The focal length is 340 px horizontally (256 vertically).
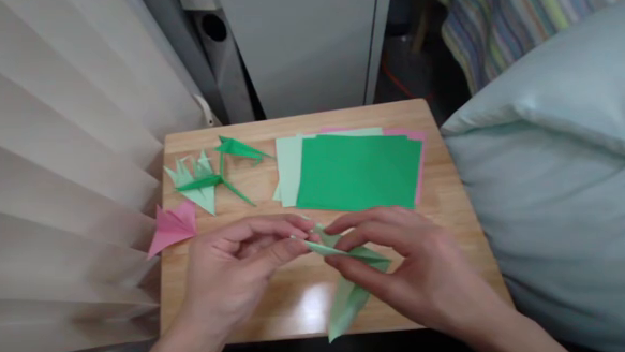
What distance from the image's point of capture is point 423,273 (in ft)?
0.689

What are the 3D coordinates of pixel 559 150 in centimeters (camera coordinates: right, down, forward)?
(26.5, -3.3, 39.8)

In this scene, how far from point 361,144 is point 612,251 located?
31.2 cm

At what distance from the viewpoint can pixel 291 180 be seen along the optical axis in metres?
0.471

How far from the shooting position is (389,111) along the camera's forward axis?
0.530 metres

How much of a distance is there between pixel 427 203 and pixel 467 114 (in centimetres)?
15.3

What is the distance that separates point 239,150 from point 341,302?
31.7 cm

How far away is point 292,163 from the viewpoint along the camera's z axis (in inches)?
19.20

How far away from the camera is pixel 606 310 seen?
325mm

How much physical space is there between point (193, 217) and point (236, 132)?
0.189 meters

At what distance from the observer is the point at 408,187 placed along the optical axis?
45.1 centimetres

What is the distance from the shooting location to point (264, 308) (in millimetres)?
353

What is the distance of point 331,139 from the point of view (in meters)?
0.509

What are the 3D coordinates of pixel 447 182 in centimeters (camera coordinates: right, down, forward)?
(17.2, 1.3, 45.5)

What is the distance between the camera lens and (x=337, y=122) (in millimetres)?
529

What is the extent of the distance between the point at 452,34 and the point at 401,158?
496 millimetres

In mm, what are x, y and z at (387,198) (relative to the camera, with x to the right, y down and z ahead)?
(95, 39, 442)

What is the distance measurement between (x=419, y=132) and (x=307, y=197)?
19.8cm
